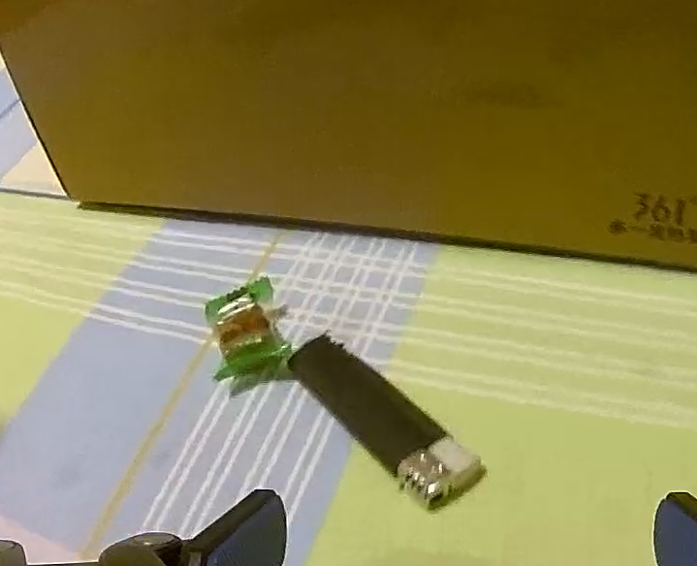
Prompt: How far away does the box at (x=402, y=95) sit from the point where this was shot?
Response: approx. 25.6 cm

Prompt: Of the lighter at (x=387, y=421) and the candy at (x=245, y=331), which has the smaller depth?
Response: the lighter

Prompt: Tell me the distance from the camera to the surface at (x=137, y=94).
Response: approx. 30.3 cm

Prompt: Identify the one closer to the camera: the surface at (x=65, y=208) or the surface at (x=576, y=211).
Response: the surface at (x=576, y=211)

Prompt: Range to the surface at (x=632, y=524)?
Response: approx. 19.9 cm

Prompt: What's the camera depth reading for the surface at (x=12, y=163)?
Response: approx. 43.5 cm

